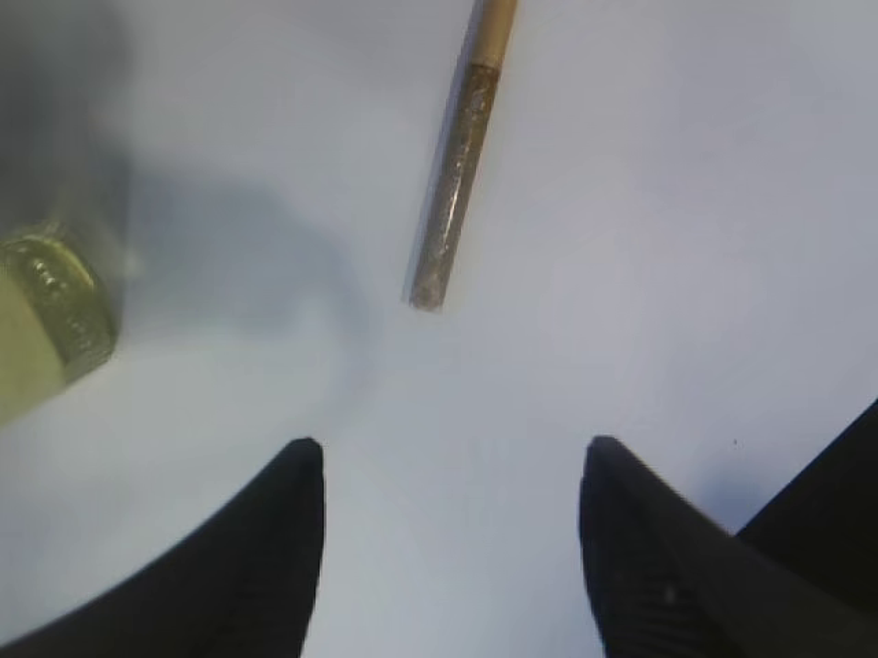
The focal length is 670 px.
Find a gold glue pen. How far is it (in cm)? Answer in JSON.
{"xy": [480, 82], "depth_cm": 26.3}
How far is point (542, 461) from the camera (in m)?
0.30
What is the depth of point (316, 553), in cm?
11.2
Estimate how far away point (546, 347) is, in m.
0.29
